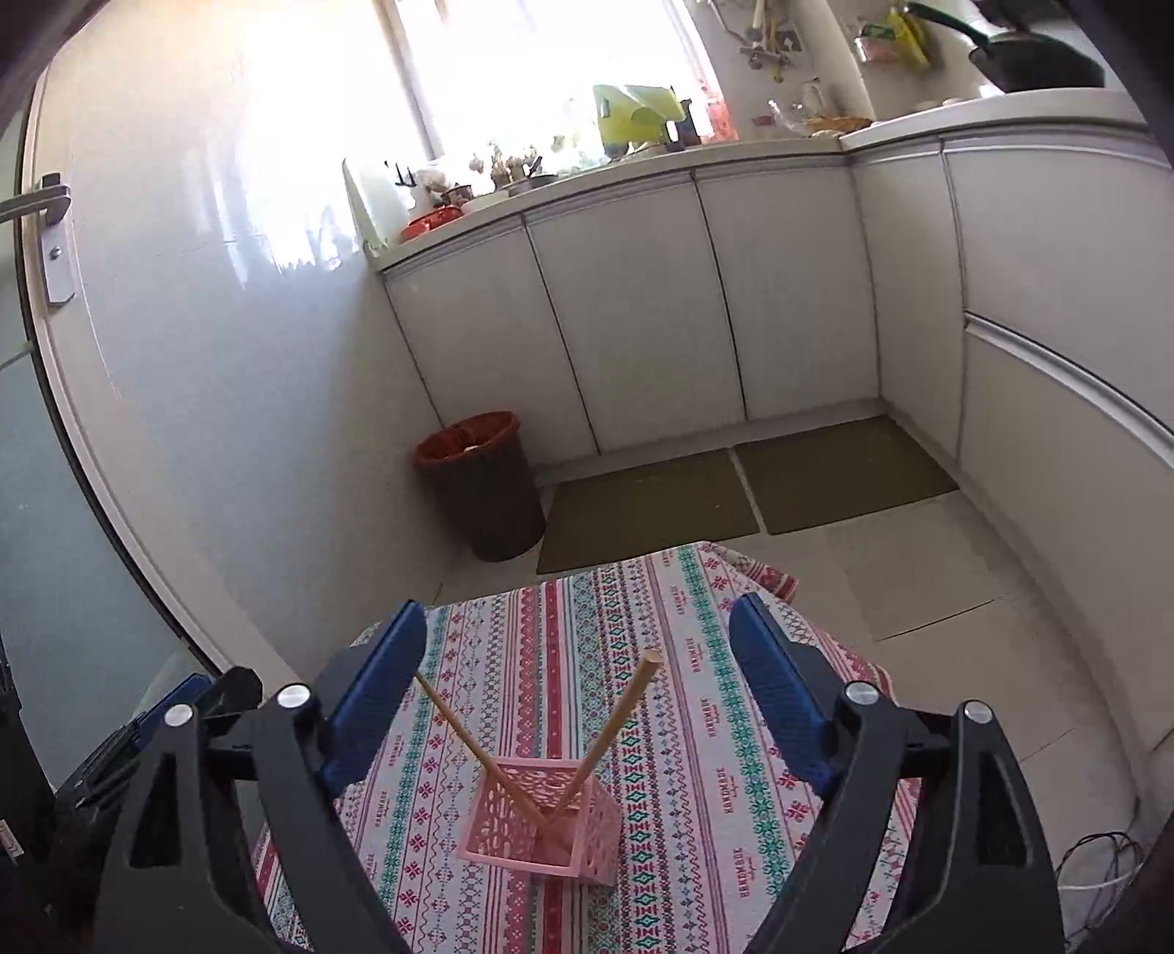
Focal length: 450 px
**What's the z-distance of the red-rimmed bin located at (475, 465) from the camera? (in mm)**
About 934 millimetres.

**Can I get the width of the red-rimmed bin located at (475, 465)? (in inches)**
About 8.9 inches.

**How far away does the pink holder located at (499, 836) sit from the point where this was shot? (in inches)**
About 9.0 inches.

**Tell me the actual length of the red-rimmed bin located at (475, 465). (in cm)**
About 36.9 centimetres.

